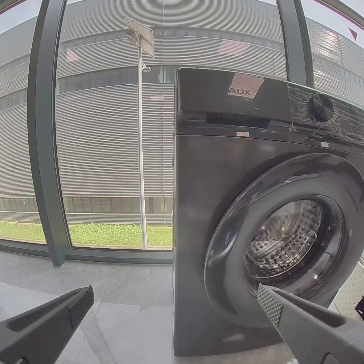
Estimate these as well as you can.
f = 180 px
The camera sees pixel [321, 98] at a depth of 291 millimeters.
The depth of pixel [160, 87] is 887 millimeters.
Of pixel [316, 211] and pixel [16, 274], the one in front from the camera's view is pixel [316, 211].
Measured from the camera, pixel [251, 54] is 873 millimeters away.
Looking through the camera, pixel [313, 276] is about 395 millimeters away.
